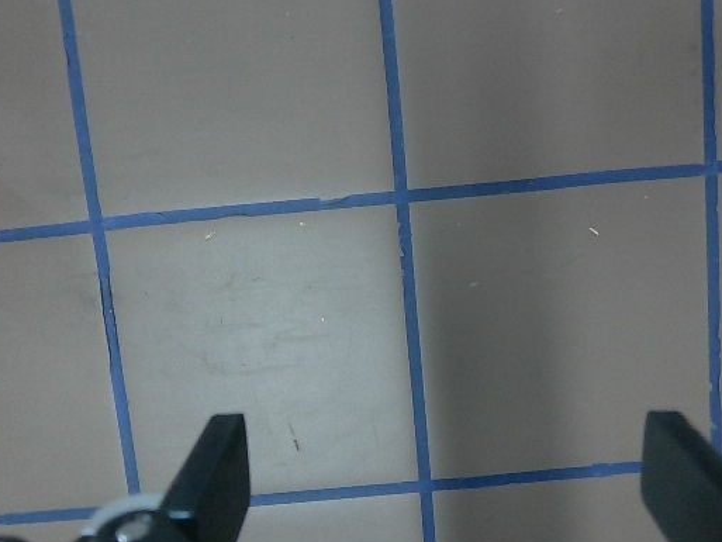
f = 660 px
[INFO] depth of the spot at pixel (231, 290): 52.9 cm
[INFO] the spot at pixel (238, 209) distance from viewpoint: 51.9 cm
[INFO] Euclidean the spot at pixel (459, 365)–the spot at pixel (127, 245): 27.9 cm
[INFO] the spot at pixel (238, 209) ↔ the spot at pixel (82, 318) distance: 15.5 cm
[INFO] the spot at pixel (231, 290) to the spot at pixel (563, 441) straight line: 29.5 cm
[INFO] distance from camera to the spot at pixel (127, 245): 52.8 cm
